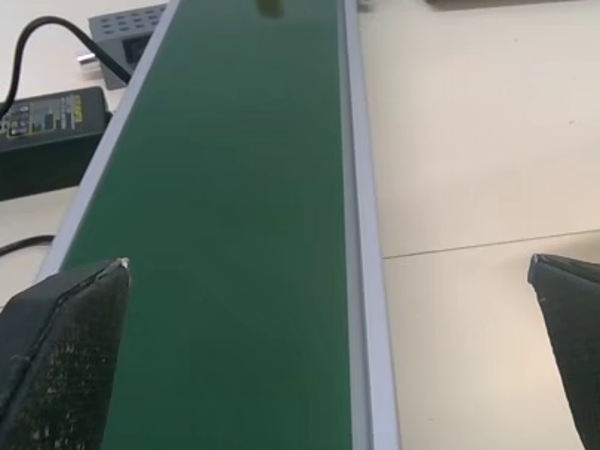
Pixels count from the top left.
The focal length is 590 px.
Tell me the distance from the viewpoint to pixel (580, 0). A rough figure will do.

About 455mm.

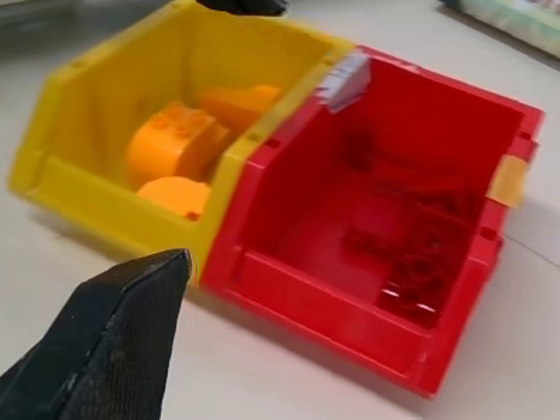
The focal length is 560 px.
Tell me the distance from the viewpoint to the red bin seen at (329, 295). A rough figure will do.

About 236mm.

